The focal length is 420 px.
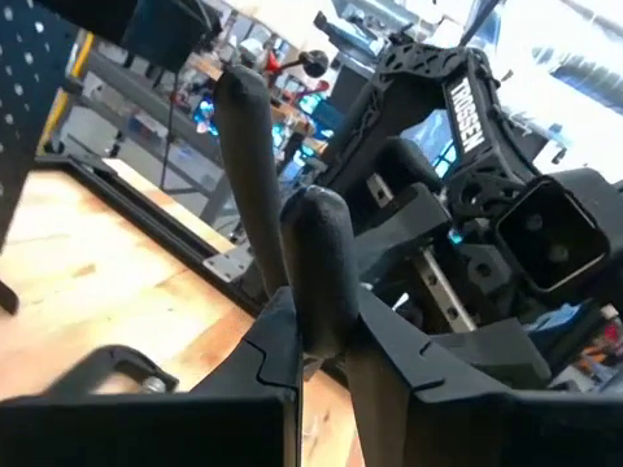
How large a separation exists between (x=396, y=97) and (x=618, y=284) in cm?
35.6

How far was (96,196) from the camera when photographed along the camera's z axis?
0.648 m

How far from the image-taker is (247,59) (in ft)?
6.858

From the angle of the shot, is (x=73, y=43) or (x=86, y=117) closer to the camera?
(x=73, y=43)

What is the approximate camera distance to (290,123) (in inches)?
88.12

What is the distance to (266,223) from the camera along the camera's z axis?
116 millimetres

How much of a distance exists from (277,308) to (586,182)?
0.177 m

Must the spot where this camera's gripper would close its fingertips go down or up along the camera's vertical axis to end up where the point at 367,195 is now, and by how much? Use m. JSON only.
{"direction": "up", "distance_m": 0.044}

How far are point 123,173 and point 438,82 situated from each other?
0.585 m

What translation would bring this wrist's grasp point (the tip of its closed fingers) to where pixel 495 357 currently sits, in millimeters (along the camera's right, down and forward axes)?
(73, 32, 70)

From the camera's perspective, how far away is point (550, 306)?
214 mm

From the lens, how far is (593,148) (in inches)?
153.48

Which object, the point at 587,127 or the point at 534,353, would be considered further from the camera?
the point at 587,127

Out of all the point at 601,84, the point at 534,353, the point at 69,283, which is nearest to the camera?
the point at 534,353

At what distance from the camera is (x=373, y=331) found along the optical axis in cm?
7.9

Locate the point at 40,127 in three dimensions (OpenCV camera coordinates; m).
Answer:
(-0.236, -0.092, 0.350)

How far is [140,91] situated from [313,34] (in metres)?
1.038

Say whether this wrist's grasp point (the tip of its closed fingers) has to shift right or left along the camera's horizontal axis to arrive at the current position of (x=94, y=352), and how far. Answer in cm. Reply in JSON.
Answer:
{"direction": "left", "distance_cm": 20.1}

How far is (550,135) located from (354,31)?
217.3cm

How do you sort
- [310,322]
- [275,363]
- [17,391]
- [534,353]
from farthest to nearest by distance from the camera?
[17,391] → [534,353] → [310,322] → [275,363]

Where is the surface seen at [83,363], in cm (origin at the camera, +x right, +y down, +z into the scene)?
(-19.8, 11.3, 35.0)

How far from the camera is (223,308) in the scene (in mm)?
591

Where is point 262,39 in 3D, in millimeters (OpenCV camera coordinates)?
(-235, -926, 1998)

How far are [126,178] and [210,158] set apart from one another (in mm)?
1370

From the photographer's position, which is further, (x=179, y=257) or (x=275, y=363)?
(x=179, y=257)

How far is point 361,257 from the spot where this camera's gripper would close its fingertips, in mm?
85

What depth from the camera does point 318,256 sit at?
8.0cm
